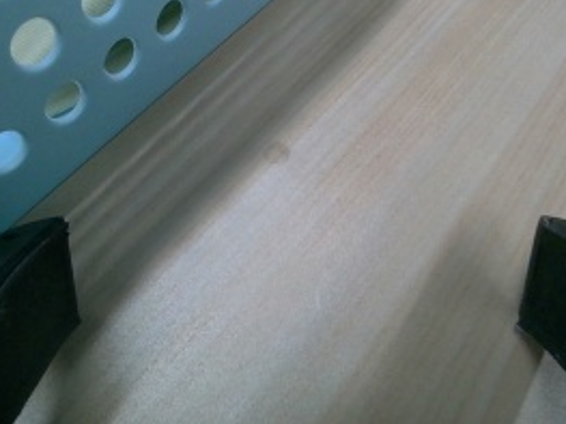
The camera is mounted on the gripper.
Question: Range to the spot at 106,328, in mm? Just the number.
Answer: 93

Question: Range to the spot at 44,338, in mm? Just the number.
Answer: 74

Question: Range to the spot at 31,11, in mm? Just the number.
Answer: 71

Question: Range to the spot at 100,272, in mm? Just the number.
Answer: 98

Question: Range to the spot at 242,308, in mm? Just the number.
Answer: 97

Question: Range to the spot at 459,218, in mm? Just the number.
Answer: 110

